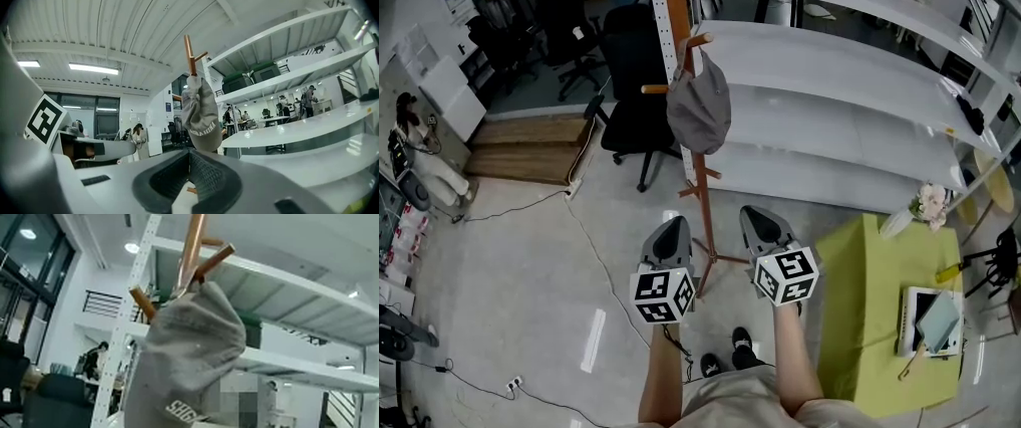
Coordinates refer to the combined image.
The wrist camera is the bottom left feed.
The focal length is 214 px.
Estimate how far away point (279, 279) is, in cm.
97.7
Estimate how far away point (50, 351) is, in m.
4.943
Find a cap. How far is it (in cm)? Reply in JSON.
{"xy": [181, 368], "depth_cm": 25.0}
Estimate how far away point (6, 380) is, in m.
1.824
